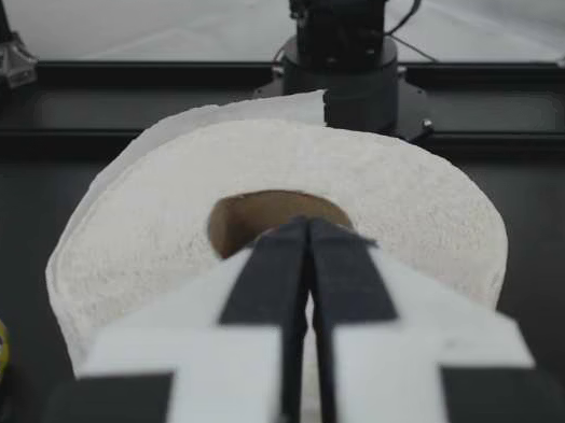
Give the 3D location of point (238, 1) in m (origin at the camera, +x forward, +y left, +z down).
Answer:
(0.928, 0.059, -0.284)

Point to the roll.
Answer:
(156, 239)

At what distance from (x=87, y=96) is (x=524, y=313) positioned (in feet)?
2.017

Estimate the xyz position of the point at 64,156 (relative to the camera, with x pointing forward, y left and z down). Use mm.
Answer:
(806, 251, -64)

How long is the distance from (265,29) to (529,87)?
1.182 feet

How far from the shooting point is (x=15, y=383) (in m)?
0.546

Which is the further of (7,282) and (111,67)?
(111,67)

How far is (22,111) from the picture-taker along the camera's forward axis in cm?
87.5

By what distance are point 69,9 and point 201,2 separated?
0.182 metres

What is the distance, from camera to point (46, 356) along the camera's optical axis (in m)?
0.567

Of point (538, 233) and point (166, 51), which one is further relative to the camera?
point (166, 51)

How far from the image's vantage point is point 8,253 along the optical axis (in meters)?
0.668

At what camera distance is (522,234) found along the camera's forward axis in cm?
64.6

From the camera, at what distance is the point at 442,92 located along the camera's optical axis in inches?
34.23

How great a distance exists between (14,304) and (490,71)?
0.626 meters

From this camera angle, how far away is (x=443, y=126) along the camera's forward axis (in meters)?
0.800

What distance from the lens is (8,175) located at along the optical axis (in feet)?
2.558
